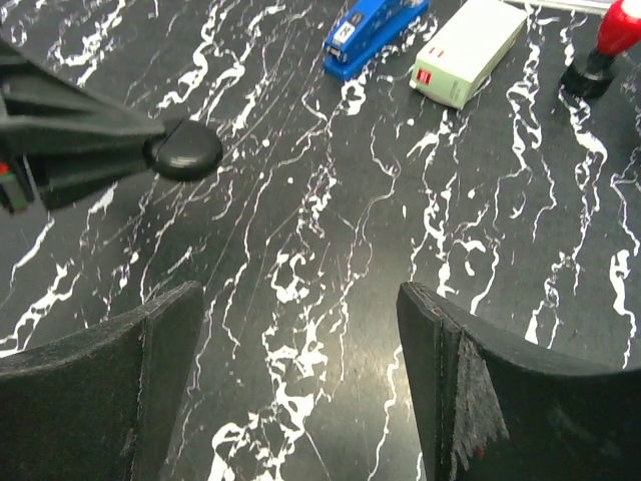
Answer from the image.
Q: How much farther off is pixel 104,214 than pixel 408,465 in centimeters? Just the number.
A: 9.3
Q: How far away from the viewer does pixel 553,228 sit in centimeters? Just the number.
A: 31.4
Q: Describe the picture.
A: Two dark gripper fingers are over a black marble-patterned surface with white veins, with a blue object, a pale box, a red-and-black object and a dark round-tipped object around the edges.
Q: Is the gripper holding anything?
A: No, there is nothing between the gripper's fingers.
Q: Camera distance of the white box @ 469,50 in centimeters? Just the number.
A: 34.9
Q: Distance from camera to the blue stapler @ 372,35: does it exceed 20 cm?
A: Yes.
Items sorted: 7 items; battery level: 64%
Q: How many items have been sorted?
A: 7 items have been sorted.
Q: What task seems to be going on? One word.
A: Manipulation
